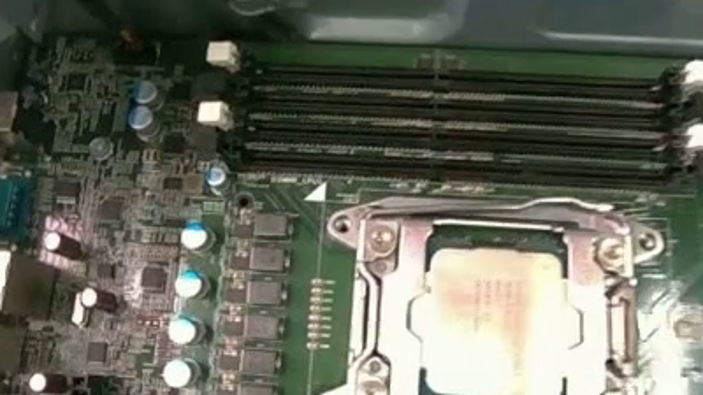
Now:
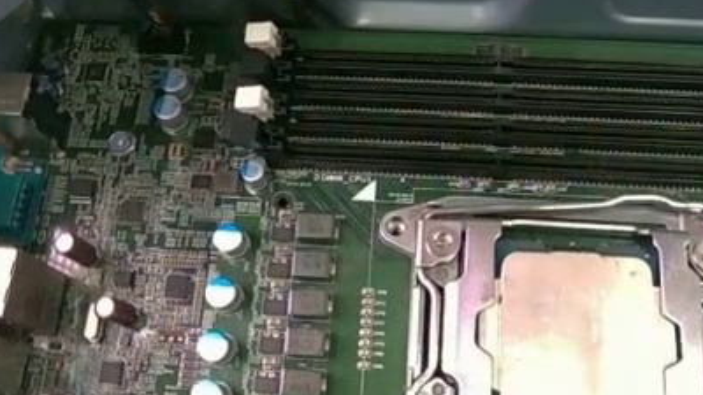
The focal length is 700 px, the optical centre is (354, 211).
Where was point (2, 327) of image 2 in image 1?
[1, 317]
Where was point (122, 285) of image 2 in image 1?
[104, 276]
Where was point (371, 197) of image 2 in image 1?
[321, 197]
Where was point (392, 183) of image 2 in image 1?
[340, 184]
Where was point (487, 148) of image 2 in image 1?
[424, 153]
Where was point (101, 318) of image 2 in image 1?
[86, 307]
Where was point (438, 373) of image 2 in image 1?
[375, 352]
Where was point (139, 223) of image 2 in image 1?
[118, 221]
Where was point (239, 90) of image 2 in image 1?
[202, 105]
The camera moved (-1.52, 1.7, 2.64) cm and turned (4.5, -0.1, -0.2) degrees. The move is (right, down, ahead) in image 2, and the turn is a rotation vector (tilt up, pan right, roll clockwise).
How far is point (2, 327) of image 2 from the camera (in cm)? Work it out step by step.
In image 1: (1, 317)
Lens distortion: small
With the camera's turn undone = (1, 317) rotated by (-4.5, 0.1, 0.2) degrees = (-3, 373)
Disparity in y = 373 - 327 = 46 px
Pixels from centre = 373 - 211 = 162 px
Depth = (focal length · move down - pixels from centre · move ahead) / disparity = (700 · 1.7 - 162 · 2.64) / 46 = (1190 - 427.68) / 46 = 762.32 / 46 = 16.6 cm
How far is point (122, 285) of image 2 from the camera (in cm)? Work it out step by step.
In image 1: (104, 276)
Lens distortion: small
With the camera's turn undone = (104, 276) rotated by (-4.5, 0.1, 0.2) degrees = (102, 331)
Disparity in y = 331 - 285 = 46 px
Pixels from centre = 331 - 211 = 120 px
Depth = (focal length · move down - pixels from centre · move ahead) / disparity = (700 · 1.7 - 120 · 2.64) / 46 = (1190 - 316.8) / 46 = 873.2 / 46 = 19.0 cm
